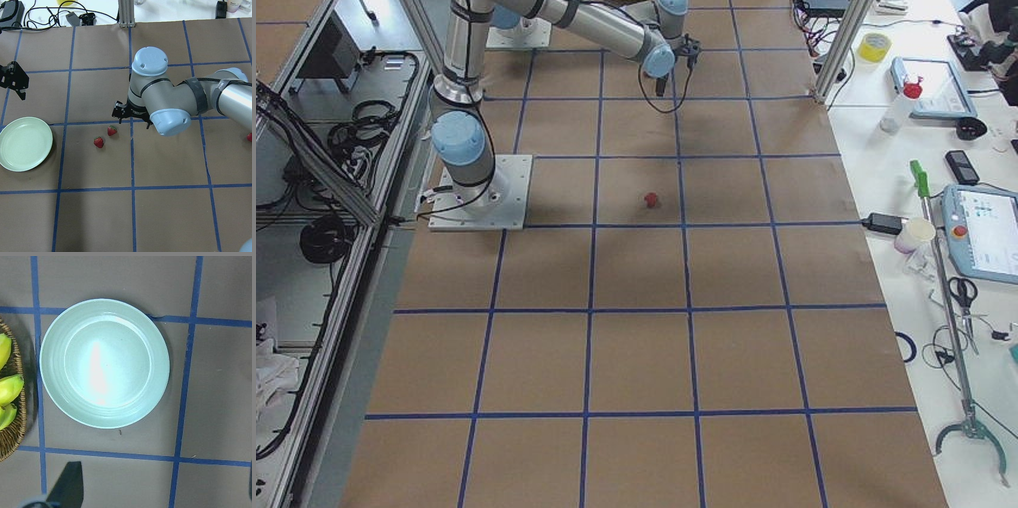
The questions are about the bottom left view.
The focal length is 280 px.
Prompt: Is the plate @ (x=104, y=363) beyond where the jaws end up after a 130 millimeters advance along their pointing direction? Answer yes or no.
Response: Yes

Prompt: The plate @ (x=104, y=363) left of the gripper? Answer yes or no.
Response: Yes

